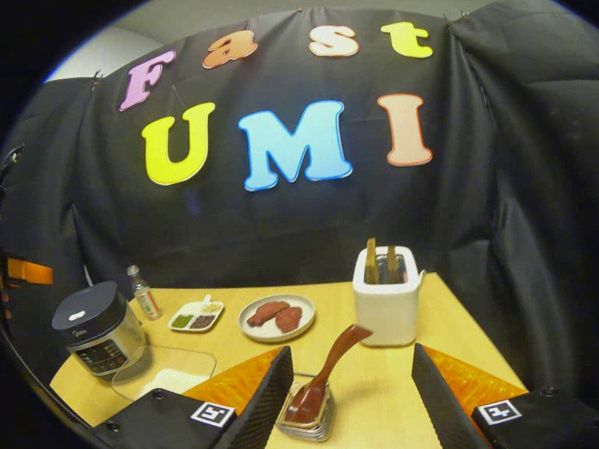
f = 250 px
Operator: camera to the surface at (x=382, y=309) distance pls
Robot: About 39.7 centimetres
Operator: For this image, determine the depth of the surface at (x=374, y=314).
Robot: About 40.5 centimetres
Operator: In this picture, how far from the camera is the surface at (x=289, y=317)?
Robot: About 56.1 centimetres
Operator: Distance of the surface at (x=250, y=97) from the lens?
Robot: About 75.8 centimetres
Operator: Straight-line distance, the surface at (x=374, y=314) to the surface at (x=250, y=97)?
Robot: About 84.0 centimetres
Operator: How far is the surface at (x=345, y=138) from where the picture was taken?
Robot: About 76.2 centimetres
